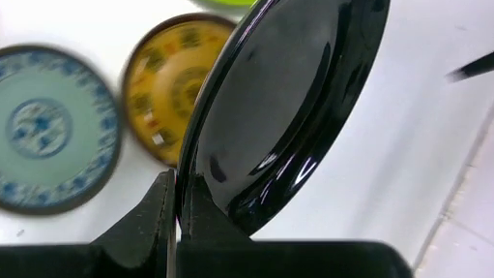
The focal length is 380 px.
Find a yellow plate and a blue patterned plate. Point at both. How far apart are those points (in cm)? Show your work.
Yellow plate: pixel (171, 61), depth ≈ 36.0 cm
Blue patterned plate: pixel (34, 131), depth ≈ 34.0 cm
Offset in the image plane ≈ 13.9 cm
Depth offset = 36.0 − 34.0 = 2.0 cm
Distance = √(offset in the image plane² + depth offset²) = √(13.9² + 2.0²) = 14.0 cm
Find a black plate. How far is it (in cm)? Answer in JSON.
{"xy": [282, 87], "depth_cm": 16.9}
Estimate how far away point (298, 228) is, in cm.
39.9
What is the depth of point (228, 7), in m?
0.37
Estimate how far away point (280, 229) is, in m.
0.40
